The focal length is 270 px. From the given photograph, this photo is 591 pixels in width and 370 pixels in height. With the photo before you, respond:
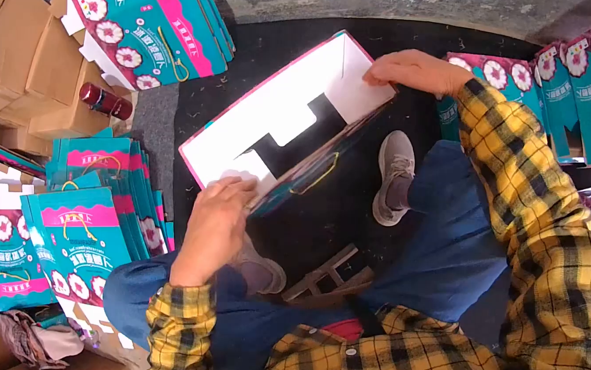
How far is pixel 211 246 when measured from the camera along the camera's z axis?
30.1 centimetres

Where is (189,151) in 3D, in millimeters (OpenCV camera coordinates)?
(-165, -50, 399)

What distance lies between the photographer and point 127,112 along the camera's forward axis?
794 mm

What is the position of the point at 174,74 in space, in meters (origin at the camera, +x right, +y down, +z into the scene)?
(-0.391, -0.340, 0.747)

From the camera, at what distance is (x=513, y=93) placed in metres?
0.58

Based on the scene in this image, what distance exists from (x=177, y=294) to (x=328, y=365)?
191 millimetres

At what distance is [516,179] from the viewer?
0.22m

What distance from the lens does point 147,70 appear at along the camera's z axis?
0.72 m

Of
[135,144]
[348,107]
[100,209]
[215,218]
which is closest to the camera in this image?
[215,218]

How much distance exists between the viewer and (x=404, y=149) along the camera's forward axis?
2.222 ft

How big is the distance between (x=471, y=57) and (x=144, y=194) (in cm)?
104.0

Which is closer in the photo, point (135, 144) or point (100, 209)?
point (100, 209)

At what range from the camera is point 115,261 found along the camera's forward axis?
56.6 cm

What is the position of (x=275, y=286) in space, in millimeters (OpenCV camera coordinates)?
(-55, 262, 669)

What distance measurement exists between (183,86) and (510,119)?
0.86m

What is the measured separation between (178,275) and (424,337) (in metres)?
0.30

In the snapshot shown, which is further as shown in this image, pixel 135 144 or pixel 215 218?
pixel 135 144

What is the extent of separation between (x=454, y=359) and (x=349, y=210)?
0.57 metres

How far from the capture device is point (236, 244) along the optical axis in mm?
323

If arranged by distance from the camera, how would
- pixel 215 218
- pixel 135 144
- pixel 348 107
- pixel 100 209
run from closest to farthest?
pixel 215 218, pixel 348 107, pixel 100 209, pixel 135 144

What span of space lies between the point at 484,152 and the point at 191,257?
35.7 cm

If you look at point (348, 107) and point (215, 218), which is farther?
point (348, 107)

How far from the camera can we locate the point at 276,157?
401 millimetres
